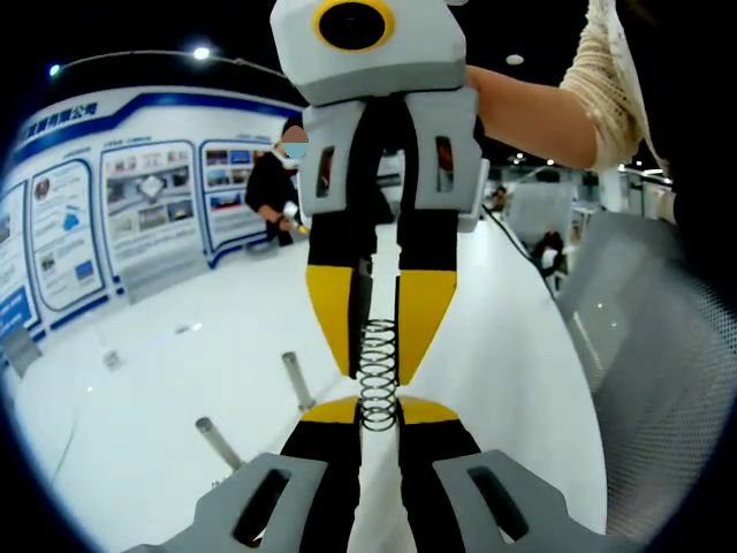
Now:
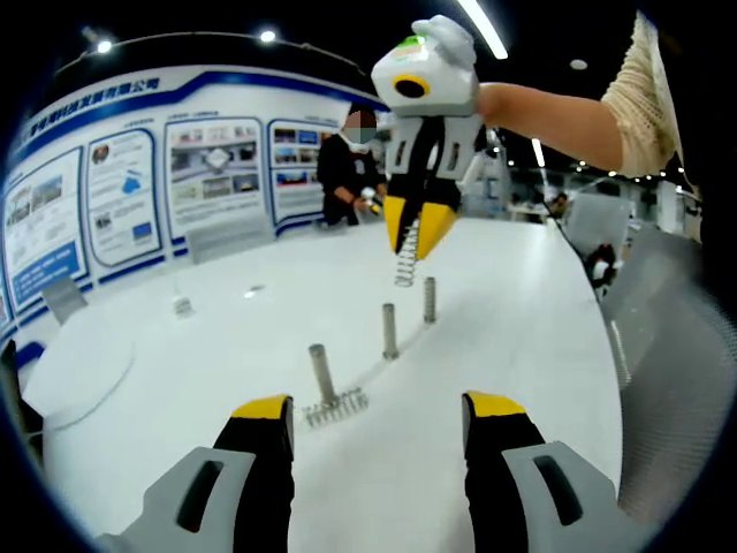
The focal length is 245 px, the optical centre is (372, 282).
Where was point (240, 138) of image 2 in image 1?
[172, 164]
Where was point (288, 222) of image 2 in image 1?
[225, 248]
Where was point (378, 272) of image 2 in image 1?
[303, 298]
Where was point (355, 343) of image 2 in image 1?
[270, 394]
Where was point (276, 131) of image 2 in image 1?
[208, 153]
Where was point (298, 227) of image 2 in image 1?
[233, 252]
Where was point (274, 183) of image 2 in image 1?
[208, 208]
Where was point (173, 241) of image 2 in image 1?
[114, 278]
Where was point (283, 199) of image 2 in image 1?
[219, 224]
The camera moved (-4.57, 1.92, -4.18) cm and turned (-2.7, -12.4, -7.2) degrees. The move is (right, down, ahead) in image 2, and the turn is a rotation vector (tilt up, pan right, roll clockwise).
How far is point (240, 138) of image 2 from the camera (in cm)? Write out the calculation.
In image 1: (172, 164)
Lens distortion: too large to triangulate
Depth ≈ 169.0 cm
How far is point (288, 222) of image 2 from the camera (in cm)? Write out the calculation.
In image 1: (225, 248)
Lens distortion: too large to triangulate
Depth ≈ 230.0 cm
